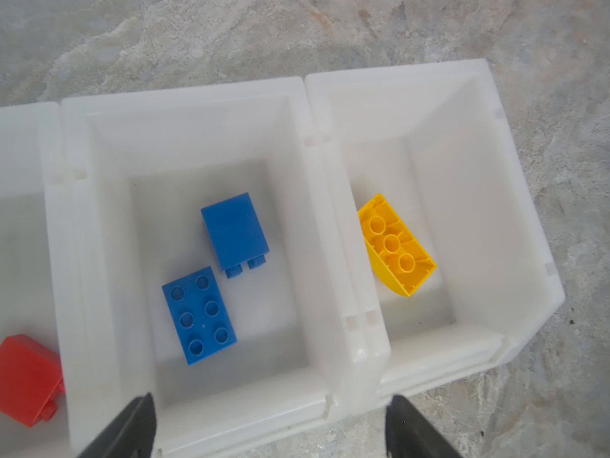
Of the yellow curved plastic brick and the blue lego near column 197, row 307, the lower depth value goes to the blue lego.
The breadth of the blue lego near column 197, row 307 is about 1.2 in.
The distance between the lens and the red lego near column 20, row 380 is 7.0 in.
Between the blue lego near column 197, row 307 and the yellow curved plastic brick near column 404, row 264, the distance is 5.8 in.
